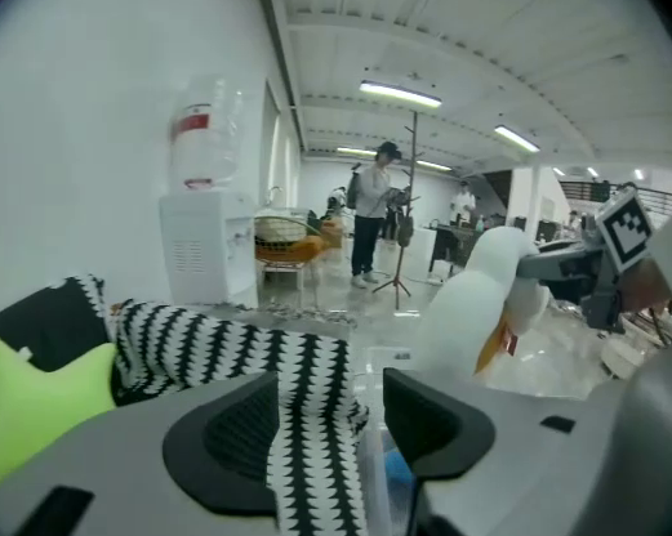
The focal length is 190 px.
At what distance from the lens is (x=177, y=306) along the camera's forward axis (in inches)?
15.56

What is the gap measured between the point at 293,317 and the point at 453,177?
6.728m

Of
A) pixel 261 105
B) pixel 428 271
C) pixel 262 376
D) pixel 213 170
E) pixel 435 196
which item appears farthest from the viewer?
pixel 435 196

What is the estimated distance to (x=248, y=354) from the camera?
0.335 metres

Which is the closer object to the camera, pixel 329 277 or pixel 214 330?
pixel 214 330

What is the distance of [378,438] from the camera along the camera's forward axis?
40.2 cm

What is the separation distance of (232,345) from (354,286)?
1828 mm

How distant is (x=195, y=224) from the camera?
61.4 cm

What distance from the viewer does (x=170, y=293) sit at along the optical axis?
67.0 centimetres

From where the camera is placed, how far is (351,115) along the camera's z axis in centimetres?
374.6

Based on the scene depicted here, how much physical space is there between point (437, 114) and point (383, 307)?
4.059 m

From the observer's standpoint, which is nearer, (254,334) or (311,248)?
(254,334)

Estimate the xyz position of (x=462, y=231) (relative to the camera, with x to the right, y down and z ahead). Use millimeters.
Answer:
(1644, -496, 2292)

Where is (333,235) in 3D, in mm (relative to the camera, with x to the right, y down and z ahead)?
(-54, -697, 4110)

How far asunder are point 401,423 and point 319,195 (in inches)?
230.78

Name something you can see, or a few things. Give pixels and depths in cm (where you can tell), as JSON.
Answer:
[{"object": "water dispenser", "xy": [200, 222]}, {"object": "standing person", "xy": [373, 209], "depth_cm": 201.1}, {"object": "orange chair", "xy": [288, 244], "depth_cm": 111.7}]

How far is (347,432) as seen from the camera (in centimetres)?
31.7

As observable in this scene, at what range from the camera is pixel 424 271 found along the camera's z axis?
2954 mm
